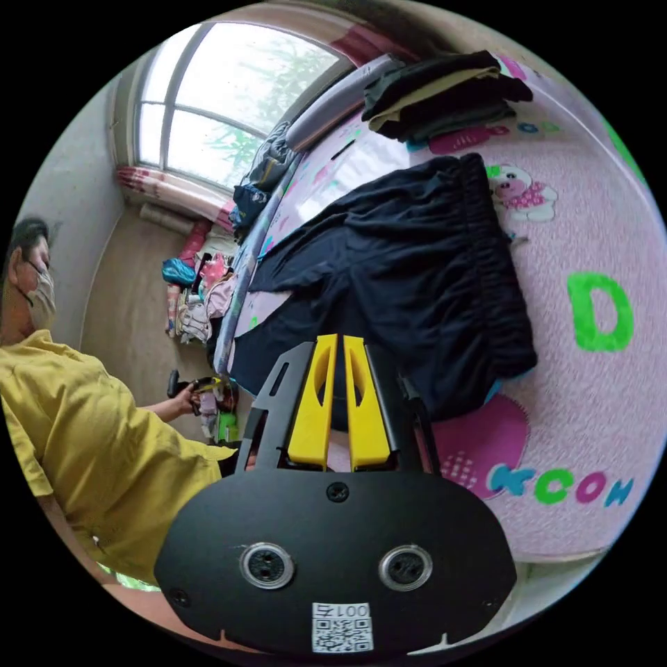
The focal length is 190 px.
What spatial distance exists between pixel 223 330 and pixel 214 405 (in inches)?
103.64

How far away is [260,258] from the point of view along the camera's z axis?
103.9 cm

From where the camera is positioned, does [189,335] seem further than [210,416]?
No

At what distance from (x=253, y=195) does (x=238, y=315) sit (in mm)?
1028

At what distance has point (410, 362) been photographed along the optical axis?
0.23 meters

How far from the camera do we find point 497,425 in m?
0.15

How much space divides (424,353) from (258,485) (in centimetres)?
21.3

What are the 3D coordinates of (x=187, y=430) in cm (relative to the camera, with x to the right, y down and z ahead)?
(-286.7, 176.2, 286.8)

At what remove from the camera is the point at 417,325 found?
238 mm

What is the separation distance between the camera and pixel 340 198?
476 mm

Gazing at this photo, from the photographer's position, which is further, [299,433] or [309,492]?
[299,433]

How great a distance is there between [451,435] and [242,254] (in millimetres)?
1735

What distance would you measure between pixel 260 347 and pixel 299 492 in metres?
0.70

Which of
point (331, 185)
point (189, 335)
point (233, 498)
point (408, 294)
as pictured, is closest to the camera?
point (233, 498)

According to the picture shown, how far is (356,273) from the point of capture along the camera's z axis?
1.130 ft

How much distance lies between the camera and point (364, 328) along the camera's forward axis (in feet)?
1.01

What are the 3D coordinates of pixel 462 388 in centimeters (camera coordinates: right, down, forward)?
(11.4, 4.4, 15.0)

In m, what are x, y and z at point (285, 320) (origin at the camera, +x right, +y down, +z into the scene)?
(-0.150, -0.055, 0.566)

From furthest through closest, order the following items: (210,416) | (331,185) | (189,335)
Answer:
(210,416) > (189,335) > (331,185)

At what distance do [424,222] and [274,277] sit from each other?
64.5 centimetres

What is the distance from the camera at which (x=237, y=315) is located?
1119mm

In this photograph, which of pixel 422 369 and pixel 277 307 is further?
pixel 277 307

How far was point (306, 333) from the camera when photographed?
1.519ft
